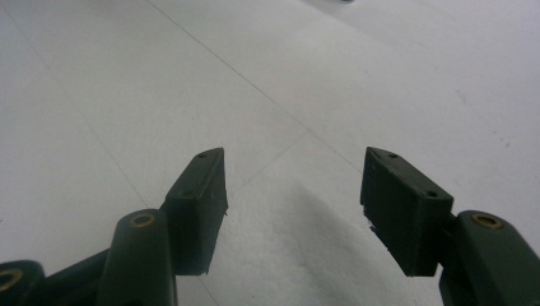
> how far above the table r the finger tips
About 33 mm
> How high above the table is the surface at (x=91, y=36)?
About 0 mm
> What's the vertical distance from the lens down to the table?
About 134 mm
